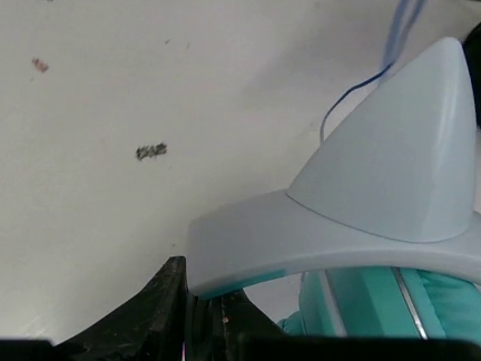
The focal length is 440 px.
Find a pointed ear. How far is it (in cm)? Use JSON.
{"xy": [391, 174], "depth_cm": 10.3}
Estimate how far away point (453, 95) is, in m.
0.097
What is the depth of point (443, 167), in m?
0.100
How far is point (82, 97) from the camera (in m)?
0.378
